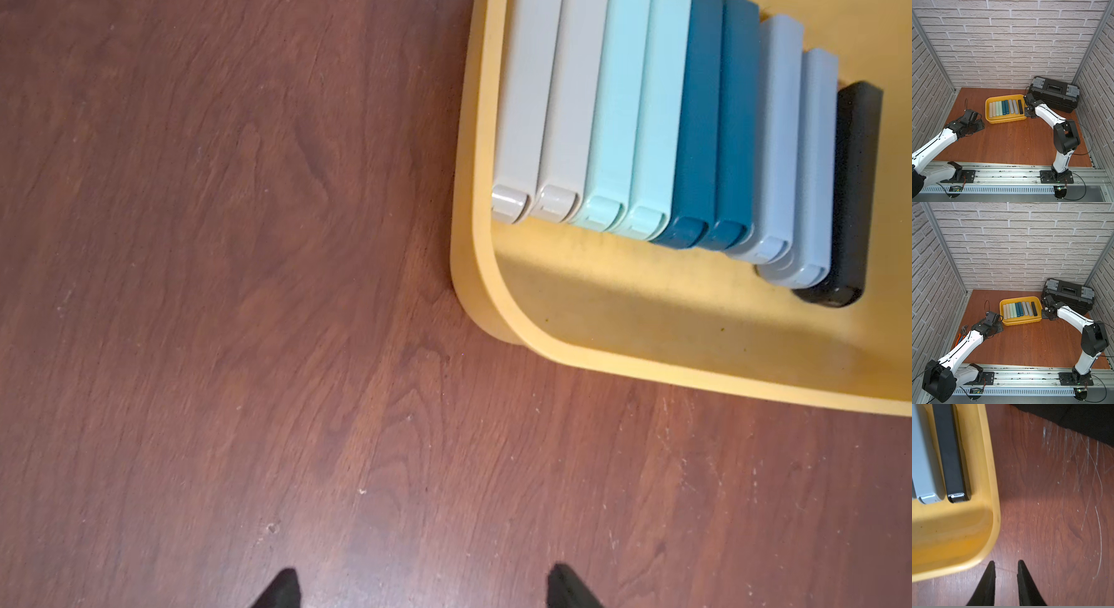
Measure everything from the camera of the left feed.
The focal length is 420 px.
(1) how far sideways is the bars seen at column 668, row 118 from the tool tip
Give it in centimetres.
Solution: Close to 13.4 centimetres right.
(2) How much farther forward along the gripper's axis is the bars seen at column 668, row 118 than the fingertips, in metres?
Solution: The bars seen at column 668, row 118 is 0.200 metres ahead.
